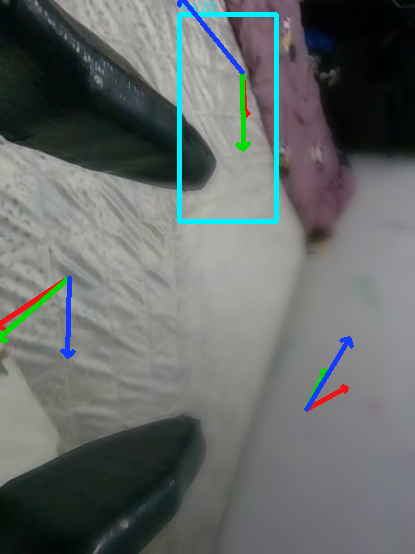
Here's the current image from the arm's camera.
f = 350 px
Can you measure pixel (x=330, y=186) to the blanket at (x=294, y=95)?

around 47.0 centimetres

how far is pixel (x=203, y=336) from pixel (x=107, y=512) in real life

around 83.0 centimetres

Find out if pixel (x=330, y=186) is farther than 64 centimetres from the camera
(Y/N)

Y

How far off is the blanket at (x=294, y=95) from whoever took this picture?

around 109.3 centimetres

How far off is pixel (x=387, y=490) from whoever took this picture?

around 102.7 centimetres

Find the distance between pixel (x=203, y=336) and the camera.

around 88.5 centimetres

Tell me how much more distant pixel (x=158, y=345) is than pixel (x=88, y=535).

around 67.5 centimetres

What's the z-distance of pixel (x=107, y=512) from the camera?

around 6.3 centimetres

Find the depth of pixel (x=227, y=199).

around 89.0 centimetres

